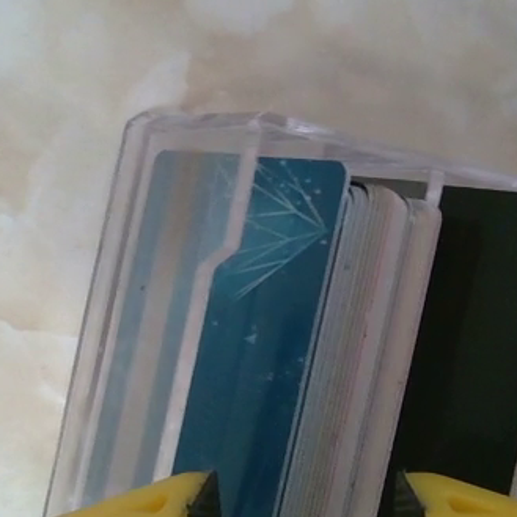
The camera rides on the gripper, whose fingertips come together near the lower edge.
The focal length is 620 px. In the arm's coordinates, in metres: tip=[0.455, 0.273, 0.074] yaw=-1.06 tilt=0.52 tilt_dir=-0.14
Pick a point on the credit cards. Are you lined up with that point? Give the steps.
Credit cards: pixel (256, 357)
Spot straight below the gripper: (309, 502)
Offset right in the image ≈ -0.006 m
Offset up in the image ≈ 0.022 m
Image right, in the arm's axes = (cos(yaw), sin(yaw)) = (cos(-1.06), sin(-1.06)) = (0.489, -0.872)
Image up, in the arm's axes = (-sin(yaw), cos(yaw)) = (0.872, 0.489)
Move = offset right × image right + offset up × image up = -0.006 × (0.489, -0.872) + 0.022 × (0.872, 0.489) = (0.016, 0.016) m
Target = tip + move = (0.455, 0.273) + (0.016, 0.016) = (0.471, 0.289) m
Distance to move = √(0.016² + 0.016²) = 0.023 m
Lined up (within 0.02 m)? 0.023 ≥ 0.02, so no
